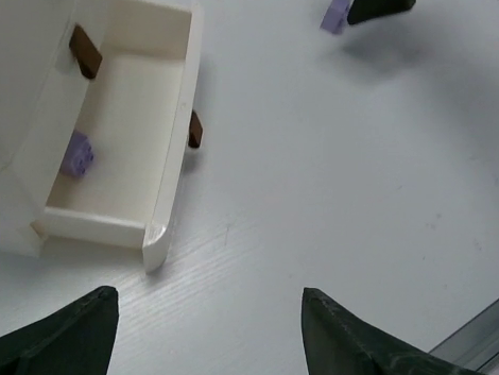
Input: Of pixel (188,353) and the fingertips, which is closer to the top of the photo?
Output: The fingertips are closer to the top edge than pixel (188,353).
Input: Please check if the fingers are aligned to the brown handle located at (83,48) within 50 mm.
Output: No.
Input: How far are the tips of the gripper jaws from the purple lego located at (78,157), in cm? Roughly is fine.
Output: Distance from the claw tips to the purple lego located at (78,157) is estimated at 29 cm.
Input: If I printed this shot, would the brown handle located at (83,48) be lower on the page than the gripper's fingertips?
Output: No.
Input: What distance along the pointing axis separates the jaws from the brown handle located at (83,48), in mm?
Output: Projected onto the approach axis, the distance from the fingertips to the brown handle located at (83,48) comes to 230 mm.
